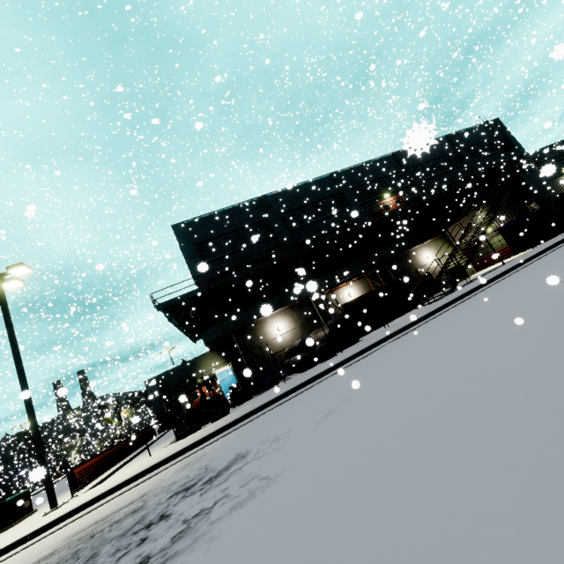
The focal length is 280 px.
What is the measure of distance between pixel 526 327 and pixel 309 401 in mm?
5320

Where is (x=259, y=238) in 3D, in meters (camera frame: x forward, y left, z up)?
(25.11, 2.00, 3.88)

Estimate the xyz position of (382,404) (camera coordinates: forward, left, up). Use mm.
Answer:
(4695, -1680, -2047)

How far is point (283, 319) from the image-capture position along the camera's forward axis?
2294 cm

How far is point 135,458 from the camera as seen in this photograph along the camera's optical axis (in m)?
15.9

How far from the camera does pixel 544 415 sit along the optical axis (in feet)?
7.97

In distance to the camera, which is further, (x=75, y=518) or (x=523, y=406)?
(x=75, y=518)

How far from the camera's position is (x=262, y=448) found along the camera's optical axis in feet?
18.9

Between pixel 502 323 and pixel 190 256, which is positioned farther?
pixel 190 256

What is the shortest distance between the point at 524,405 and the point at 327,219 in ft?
82.1

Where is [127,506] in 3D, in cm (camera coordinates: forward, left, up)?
(666, 365, -530)

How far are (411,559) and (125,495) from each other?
919cm

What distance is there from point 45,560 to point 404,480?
765 cm

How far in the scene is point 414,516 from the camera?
2049 millimetres

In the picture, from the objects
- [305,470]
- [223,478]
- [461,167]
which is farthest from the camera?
[461,167]

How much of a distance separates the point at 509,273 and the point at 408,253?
13725mm

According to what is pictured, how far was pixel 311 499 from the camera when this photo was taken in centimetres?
299

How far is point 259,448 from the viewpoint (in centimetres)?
586

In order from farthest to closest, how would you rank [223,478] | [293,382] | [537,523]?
[293,382] → [223,478] → [537,523]

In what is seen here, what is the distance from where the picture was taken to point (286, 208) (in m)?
26.4

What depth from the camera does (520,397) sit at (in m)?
2.88

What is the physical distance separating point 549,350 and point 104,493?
38.2ft

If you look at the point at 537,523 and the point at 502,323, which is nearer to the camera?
the point at 537,523
